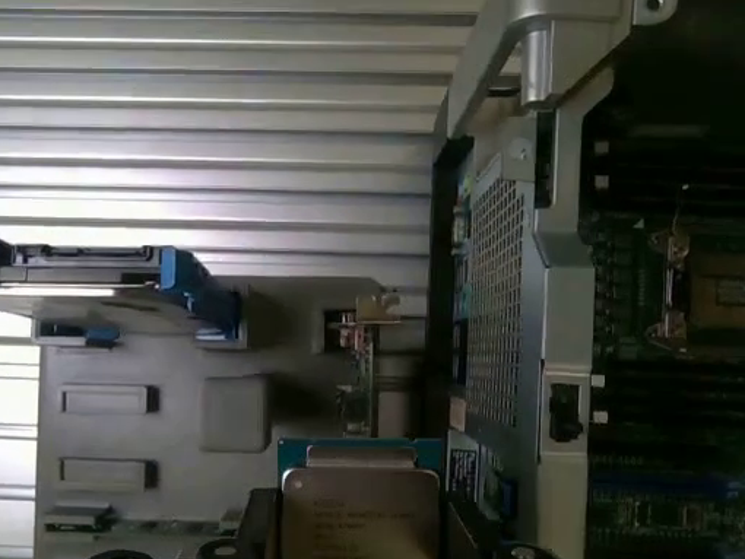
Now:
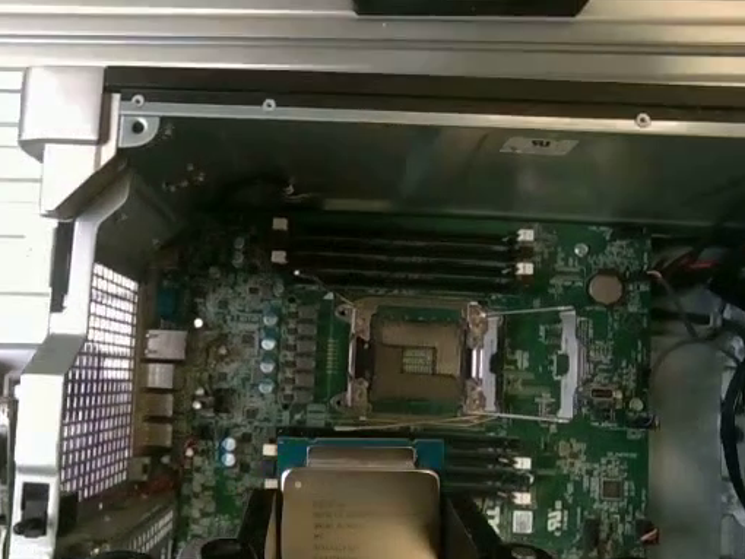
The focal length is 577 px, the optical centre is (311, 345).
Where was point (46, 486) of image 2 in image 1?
[575, 388]
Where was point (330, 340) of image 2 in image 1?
[641, 271]
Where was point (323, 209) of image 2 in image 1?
[632, 135]
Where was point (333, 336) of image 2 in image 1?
[644, 266]
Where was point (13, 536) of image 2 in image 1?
[543, 440]
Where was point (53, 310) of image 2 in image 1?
[537, 205]
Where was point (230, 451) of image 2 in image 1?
hidden
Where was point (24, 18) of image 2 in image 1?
out of view
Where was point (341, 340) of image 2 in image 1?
[652, 271]
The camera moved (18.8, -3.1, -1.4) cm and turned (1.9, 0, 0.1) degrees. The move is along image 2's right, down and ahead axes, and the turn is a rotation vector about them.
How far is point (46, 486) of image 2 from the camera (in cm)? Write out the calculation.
In image 1: (575, 388)
Lens distortion: small
Without the rotation = (575, 388) rotated by (-1.9, 0, -0.1) degrees = (576, 407)
Disparity in x = 576 - 46 = 530 px
Pixels from centre = 576 - 311 = 265 px
Depth = (focal length * move right - pixels from centre * move ahead) / disparity = (577 * 18.8 - 265 * (-1.4)) / 530 = (10847.6 - (-371)) / 530 = 11218.6 / 530 = 21.2 cm
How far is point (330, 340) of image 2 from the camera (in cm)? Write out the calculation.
In image 1: (641, 271)
Lens distortion: small
Without the rotation = (641, 271) rotated by (-1.9, 0, -0.1) degrees = (640, 290)
Disparity in x = 640 - 330 = 310 px
Pixels from centre = 640 - 311 = 329 px
Depth = (focal length * move right - pixels from centre * move ahead) / disparity = (577 * 18.8 - 329 * (-1.4)) / 310 = (10847.6 - (-460.6)) / 310 = 11308.2 / 310 = 36.5 cm
